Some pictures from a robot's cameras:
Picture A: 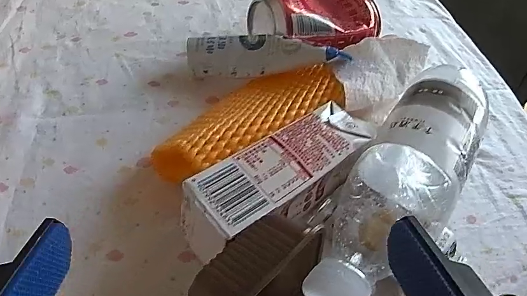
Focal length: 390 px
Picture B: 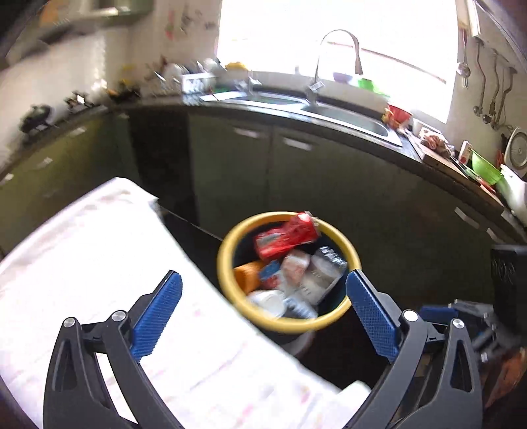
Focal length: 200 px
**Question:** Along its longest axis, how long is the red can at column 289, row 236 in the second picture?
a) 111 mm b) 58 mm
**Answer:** a

